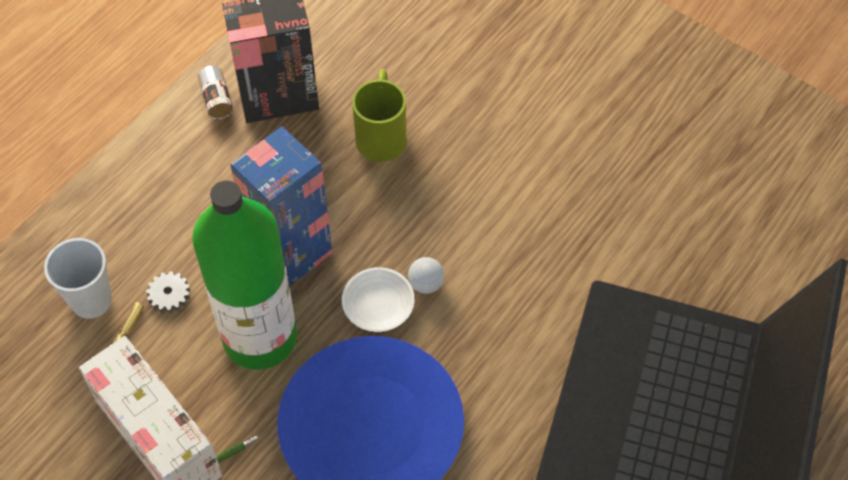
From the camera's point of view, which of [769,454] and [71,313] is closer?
[769,454]

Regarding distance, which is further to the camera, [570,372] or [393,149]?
[393,149]

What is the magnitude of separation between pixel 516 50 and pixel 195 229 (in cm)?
59.9

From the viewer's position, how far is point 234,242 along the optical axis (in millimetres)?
1351

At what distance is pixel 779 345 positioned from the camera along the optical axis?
149.5 centimetres

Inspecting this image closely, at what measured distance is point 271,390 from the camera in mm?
1557

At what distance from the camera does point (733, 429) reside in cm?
151.8

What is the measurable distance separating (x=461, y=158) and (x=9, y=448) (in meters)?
0.642

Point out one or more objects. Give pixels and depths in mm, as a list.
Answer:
- ball [426,275]: 1586 mm
- bowl [378,299]: 1611 mm

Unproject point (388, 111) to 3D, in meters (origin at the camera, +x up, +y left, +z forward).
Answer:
(0.163, 0.045, 1.725)

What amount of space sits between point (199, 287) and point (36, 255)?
0.206 metres

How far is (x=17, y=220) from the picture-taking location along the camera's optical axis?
8.181 feet

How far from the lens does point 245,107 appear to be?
67.51 inches

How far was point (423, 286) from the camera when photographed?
1.590 meters

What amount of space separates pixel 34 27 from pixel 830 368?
1.793 m

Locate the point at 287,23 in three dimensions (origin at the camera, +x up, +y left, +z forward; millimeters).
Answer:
(257, 162, 1616)

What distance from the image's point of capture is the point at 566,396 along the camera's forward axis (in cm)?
153.9
